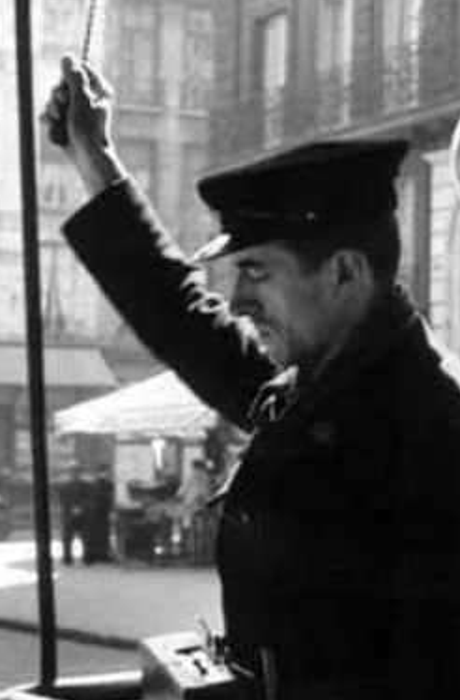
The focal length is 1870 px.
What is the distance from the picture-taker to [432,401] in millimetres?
2587

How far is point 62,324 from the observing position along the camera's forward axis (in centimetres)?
4612

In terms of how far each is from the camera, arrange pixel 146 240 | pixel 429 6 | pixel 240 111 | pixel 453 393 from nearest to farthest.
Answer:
pixel 453 393
pixel 146 240
pixel 429 6
pixel 240 111

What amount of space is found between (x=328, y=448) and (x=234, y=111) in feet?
87.5

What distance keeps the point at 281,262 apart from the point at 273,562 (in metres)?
0.47

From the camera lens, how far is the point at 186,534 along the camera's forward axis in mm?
31251

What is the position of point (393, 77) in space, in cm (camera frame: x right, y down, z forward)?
(193, -321, 2193)

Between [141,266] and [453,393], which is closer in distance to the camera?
[453,393]

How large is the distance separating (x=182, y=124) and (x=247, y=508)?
4207 cm

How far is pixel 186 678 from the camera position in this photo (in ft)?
8.99

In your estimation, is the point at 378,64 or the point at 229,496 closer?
the point at 229,496

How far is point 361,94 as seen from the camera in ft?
76.3

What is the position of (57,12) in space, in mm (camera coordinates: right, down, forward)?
(-3866, -7552, 41959)

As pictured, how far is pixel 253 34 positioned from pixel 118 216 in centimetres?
2278

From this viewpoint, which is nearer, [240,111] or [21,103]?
[21,103]

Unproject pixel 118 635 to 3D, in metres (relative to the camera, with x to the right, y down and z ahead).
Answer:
(-1.08, 2.78, 18.42)

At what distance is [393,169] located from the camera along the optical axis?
9.42 ft

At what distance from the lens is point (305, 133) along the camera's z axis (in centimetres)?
2726

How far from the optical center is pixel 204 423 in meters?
29.0

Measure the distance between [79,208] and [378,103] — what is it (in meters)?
19.5

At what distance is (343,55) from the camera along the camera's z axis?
23200mm

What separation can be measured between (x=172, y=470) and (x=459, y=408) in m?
36.2

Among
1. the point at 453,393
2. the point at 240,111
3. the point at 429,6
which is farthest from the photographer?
the point at 240,111
